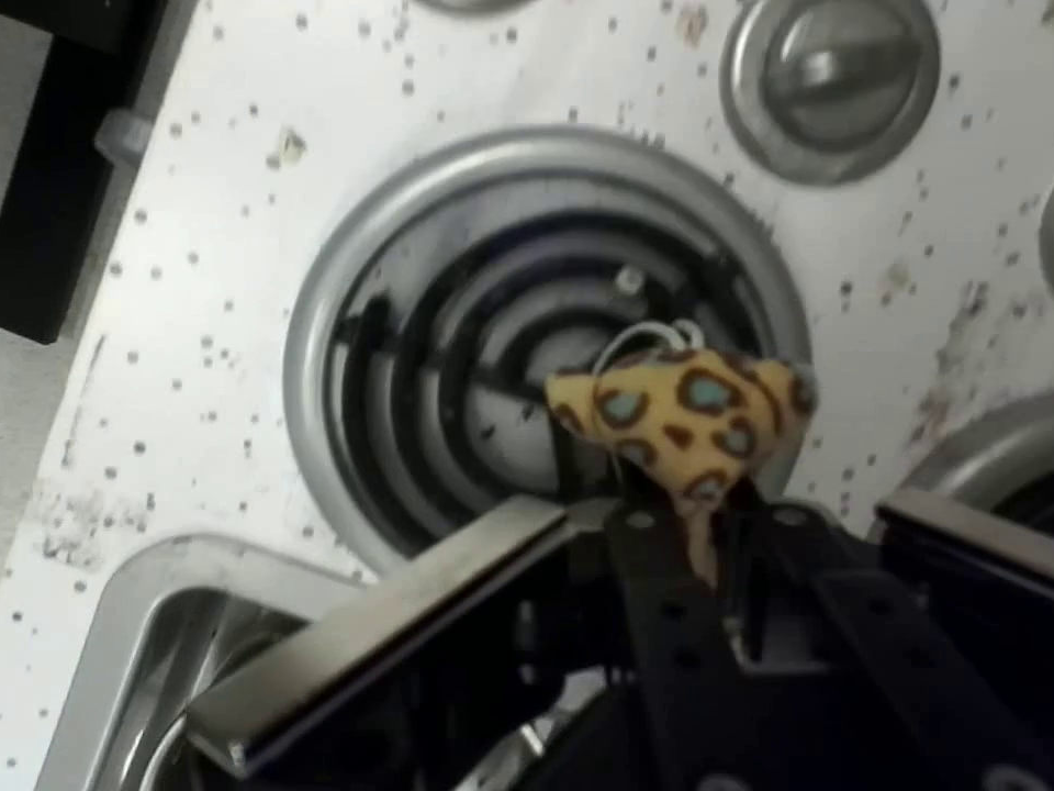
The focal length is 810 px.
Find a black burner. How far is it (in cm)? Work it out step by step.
Pixel: (461, 325)
Endpoints: (343, 424), (748, 296)
Span in the image = sqrt((748 - 343)^2 + (424 - 296)^2) = 425 px
Actual span ≈ 10.8 cm
Depth = focal length * actual span / span in the image = 810 * 10.8 / 425 = 20.6 cm
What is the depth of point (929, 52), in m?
0.190
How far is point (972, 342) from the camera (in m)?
0.226
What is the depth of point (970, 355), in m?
0.227
